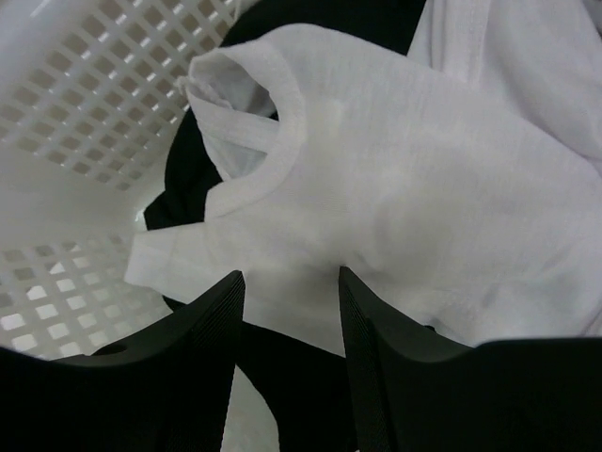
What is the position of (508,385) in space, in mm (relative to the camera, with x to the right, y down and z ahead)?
(19, 14, 33)

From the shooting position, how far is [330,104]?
0.474 ft

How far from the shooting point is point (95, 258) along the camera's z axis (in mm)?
197

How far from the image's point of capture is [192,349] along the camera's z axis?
0.277 feet

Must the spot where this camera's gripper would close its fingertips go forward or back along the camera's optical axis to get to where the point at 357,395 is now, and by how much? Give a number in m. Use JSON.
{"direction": "back", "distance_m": 0.041}

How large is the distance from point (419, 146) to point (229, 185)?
0.079m

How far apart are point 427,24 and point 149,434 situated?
0.153m

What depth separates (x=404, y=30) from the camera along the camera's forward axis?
5.50 inches

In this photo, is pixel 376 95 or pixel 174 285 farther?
pixel 174 285

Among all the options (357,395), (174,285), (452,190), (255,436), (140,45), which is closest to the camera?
(357,395)

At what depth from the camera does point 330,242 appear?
0.502ft

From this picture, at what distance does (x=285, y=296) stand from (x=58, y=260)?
11.4 centimetres

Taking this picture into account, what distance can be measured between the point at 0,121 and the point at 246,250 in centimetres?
11.1

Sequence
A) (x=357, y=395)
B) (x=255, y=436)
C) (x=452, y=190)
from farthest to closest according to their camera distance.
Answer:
(x=255, y=436)
(x=452, y=190)
(x=357, y=395)

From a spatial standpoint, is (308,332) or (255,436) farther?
(255,436)

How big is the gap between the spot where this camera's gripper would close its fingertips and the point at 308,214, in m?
0.027

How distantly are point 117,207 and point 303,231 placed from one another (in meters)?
0.127

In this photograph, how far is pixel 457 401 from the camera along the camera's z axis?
44 mm

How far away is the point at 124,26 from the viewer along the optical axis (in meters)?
0.150

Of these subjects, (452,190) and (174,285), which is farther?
(174,285)

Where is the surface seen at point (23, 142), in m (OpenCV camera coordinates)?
(-0.120, -0.037, 0.157)

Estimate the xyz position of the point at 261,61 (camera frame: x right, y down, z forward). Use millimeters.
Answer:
(-17, -67, 148)

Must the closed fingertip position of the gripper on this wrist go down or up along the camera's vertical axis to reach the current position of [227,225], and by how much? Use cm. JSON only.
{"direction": "up", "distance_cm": 2.1}

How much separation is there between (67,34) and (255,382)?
17.5cm

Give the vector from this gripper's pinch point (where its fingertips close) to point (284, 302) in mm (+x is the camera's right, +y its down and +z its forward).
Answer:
(-3, 15, 22)

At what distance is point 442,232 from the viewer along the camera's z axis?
0.139 m

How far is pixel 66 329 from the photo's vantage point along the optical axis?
0.542 ft
